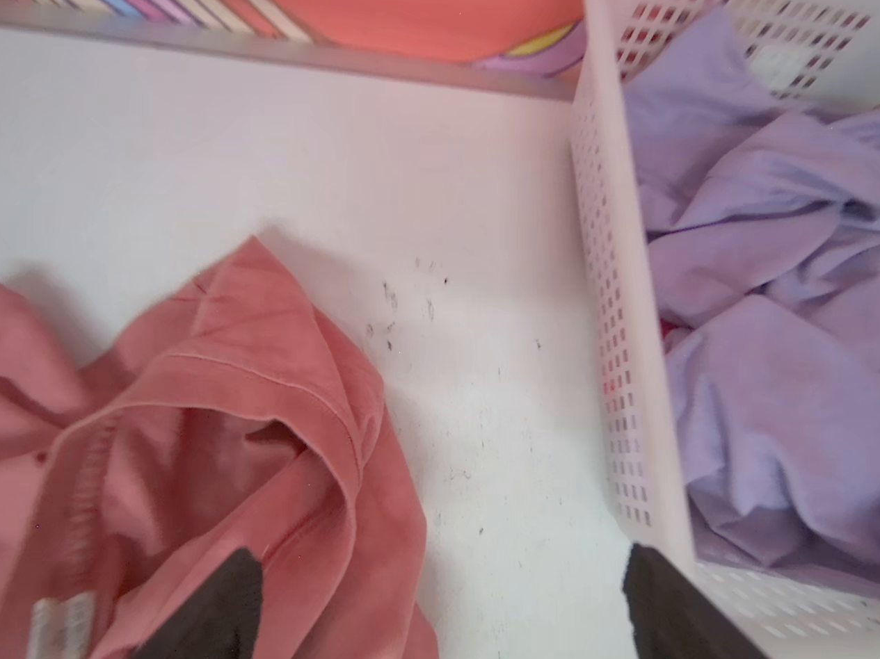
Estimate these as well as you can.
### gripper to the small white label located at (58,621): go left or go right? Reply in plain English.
To reach the small white label located at (58,621), the hand has to go left.

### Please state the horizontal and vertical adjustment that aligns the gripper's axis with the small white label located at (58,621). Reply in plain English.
The in-plane displacement from the gripper axis to the small white label located at (58,621) amounts to 135 millimetres to the left and 82 millimetres down.

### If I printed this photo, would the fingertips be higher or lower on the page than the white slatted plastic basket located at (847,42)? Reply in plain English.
In the photo, the fingertips appear lower than the white slatted plastic basket located at (847,42).

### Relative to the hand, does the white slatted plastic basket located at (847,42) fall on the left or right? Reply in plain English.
To reach the white slatted plastic basket, the hand has to go right.

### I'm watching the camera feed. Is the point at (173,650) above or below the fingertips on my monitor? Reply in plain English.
In the camera image, the point at (173,650) is below the fingertips.

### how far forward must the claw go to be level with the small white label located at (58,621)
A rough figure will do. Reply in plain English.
The forward offset of the small white label located at (58,621) from the gripper's fingertips along the approach axis is 42 millimetres.

